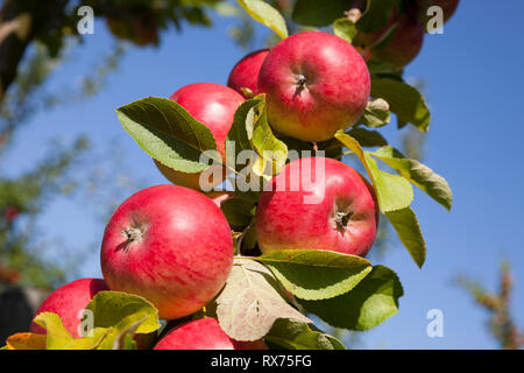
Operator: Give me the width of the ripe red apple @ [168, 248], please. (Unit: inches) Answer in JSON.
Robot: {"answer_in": 2.8}
